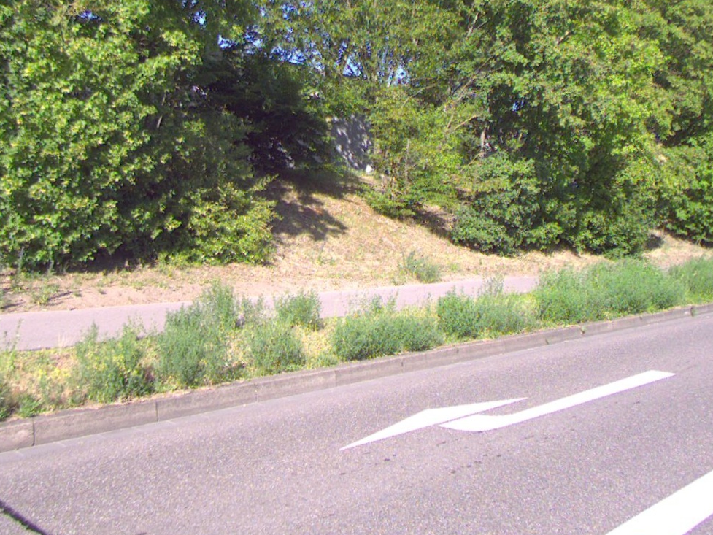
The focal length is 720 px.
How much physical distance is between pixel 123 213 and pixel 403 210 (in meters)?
9.25

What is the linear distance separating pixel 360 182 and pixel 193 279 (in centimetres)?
1013

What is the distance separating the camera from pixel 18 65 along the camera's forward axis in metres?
9.96

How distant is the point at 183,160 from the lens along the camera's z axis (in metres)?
12.9

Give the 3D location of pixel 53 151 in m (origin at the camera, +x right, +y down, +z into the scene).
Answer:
(-4.03, -1.48, 9.17)

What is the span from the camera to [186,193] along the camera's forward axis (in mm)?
12096

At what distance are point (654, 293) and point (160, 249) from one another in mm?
8077

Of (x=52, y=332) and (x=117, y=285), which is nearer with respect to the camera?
(x=52, y=332)

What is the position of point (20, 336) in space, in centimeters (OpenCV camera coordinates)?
(-349, 71, 722)

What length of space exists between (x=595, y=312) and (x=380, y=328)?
15.7 feet

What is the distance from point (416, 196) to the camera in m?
18.7

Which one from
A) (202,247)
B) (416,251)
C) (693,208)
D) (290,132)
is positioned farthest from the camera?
(693,208)

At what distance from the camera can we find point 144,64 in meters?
9.83

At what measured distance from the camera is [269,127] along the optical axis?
1745cm

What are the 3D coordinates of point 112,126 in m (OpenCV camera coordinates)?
(-3.39, -1.88, 9.66)

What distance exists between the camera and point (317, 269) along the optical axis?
532 inches

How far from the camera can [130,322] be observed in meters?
7.48

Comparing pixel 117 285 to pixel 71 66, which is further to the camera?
pixel 117 285

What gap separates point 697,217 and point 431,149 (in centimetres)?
1705

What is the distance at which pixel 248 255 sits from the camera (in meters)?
13.1

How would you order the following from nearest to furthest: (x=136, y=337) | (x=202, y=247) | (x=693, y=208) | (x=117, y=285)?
(x=136, y=337) → (x=117, y=285) → (x=202, y=247) → (x=693, y=208)

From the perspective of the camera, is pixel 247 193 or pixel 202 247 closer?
pixel 202 247

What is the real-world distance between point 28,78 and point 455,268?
32.1 ft
